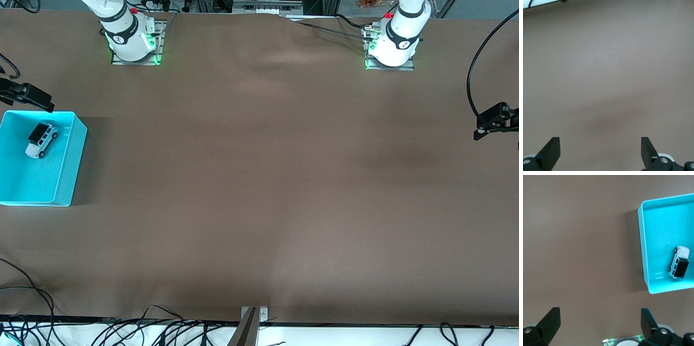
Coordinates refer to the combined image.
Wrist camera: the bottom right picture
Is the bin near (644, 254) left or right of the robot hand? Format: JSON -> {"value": "right"}
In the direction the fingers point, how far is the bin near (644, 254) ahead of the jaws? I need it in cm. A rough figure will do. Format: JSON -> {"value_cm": 33}
